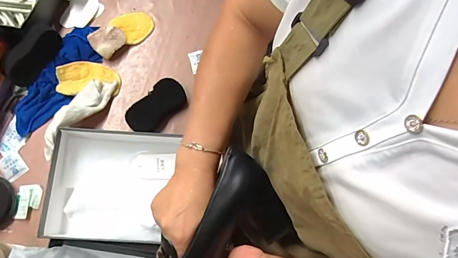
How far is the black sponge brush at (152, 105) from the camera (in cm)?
65.9
